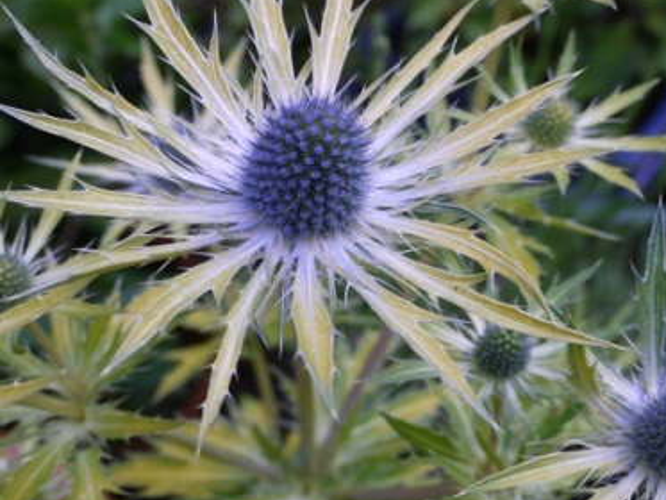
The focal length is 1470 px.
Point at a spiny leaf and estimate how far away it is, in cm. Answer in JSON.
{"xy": [654, 304], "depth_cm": 22.4}
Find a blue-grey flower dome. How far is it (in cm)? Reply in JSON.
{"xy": [308, 170], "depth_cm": 22.6}
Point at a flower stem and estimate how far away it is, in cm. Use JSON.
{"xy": [357, 388], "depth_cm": 28.3}
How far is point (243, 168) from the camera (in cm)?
23.2
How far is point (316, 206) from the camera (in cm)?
22.8
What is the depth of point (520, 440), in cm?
25.2
